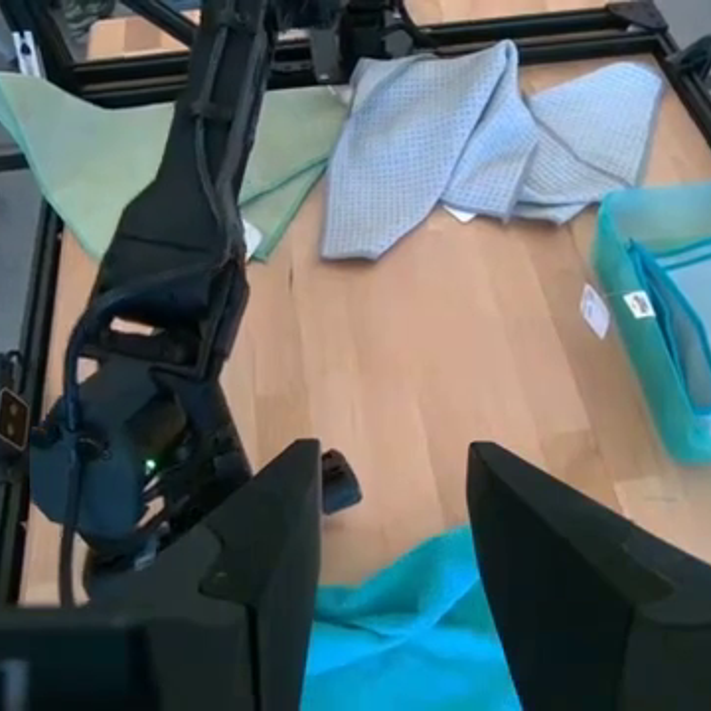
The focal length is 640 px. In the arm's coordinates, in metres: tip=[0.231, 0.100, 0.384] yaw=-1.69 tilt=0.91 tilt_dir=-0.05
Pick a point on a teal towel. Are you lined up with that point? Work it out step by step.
Teal towel: at (405, 640)
Where the gripper would land, going straight down: (402, 675)
Gap right in the picture: about 0.003 m
Gap up in the picture: about 0.023 m
Picture right, in the arm's axes = (cos(yaw), sin(yaw)) = (cos(-1.69), sin(-1.69)) = (-0.119, -0.993)
Picture up, in the arm's axes = (-sin(yaw), cos(yaw)) = (0.993, -0.119)
Move = gap right * picture right + gap up * picture up = 0.003 * (-0.119, -0.993) + 0.023 * (0.993, -0.119) = (0.022, -0.006) m
New position = tip + move = (0.231, 0.100) + (0.022, -0.006) = (0.253, 0.094) m
Length of the move = sqrt(0.022^2 + (-0.006)^2) = 0.023 m
Lined up (within 0.02 m)? 0.023 >= 0.02, so no
